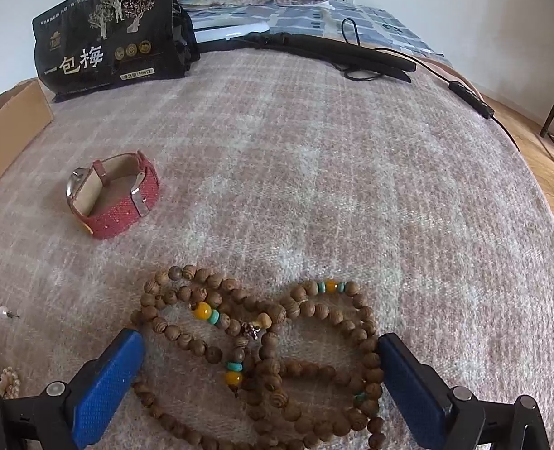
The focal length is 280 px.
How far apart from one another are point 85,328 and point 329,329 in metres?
0.115

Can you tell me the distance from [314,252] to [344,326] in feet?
0.129

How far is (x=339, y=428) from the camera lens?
0.264ft

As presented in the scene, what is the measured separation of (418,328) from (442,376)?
26mm

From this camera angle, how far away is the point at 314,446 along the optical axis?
0.078 metres

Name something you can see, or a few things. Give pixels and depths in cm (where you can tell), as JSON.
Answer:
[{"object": "single pearl earring", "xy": [3, 310]}, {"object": "pearls", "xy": [9, 381]}, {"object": "red-strapped watch", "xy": [113, 193], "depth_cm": 15.8}]

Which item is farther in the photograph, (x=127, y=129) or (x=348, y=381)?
(x=127, y=129)

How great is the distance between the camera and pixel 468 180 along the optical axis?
0.556 ft

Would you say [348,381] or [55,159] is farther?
[55,159]

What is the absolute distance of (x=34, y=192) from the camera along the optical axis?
0.166m

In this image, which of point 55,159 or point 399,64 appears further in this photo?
point 399,64

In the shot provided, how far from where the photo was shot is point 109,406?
6.5cm

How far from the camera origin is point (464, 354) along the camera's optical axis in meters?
0.100

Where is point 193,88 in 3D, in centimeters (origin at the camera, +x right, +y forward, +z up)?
(-8.2, 25.3, 14.1)

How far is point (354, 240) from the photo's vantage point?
13.7 cm

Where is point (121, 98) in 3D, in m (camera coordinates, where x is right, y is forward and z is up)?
(-0.170, 0.255, 0.147)

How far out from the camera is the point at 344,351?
10.3 cm

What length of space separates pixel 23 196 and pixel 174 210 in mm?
161
